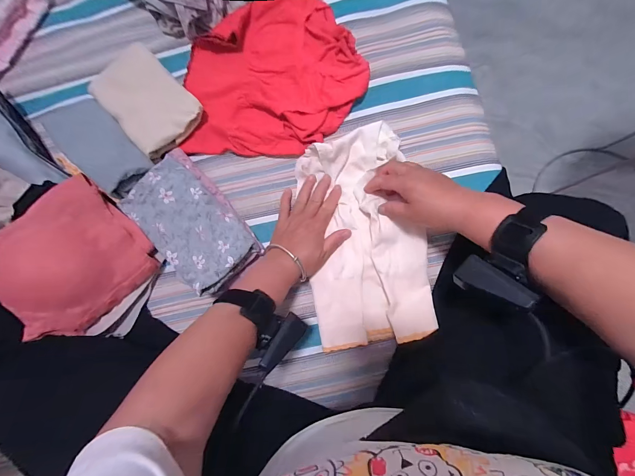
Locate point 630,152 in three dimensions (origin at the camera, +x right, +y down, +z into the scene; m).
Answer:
(0.966, -0.262, 0.898)

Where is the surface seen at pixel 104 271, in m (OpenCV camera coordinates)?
(-0.303, 0.047, 0.415)

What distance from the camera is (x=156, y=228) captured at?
422 millimetres

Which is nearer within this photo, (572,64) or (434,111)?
(434,111)

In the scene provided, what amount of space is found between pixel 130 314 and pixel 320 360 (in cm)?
29.3

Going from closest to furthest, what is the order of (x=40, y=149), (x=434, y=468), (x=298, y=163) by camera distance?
(x=434, y=468) < (x=298, y=163) < (x=40, y=149)

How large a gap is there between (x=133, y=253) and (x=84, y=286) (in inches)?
3.02

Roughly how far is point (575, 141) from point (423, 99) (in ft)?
2.840

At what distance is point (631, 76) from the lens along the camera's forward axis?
1003 mm

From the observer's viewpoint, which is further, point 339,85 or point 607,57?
point 607,57

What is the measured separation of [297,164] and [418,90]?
0.245 meters

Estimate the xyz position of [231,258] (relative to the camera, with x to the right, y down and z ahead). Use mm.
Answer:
(-116, 27, 392)

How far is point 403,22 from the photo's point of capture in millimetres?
474

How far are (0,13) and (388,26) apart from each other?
0.737 m

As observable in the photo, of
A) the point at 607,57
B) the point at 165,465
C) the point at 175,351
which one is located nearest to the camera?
the point at 165,465

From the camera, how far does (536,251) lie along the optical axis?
257mm

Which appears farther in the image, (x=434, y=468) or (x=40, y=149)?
(x=40, y=149)

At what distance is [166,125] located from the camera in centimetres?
44.7

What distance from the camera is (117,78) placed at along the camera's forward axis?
19.12 inches

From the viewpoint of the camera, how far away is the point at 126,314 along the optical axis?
17.18 inches

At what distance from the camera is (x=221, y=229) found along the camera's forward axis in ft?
1.357

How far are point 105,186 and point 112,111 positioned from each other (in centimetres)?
14.7

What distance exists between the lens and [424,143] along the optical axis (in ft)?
1.509
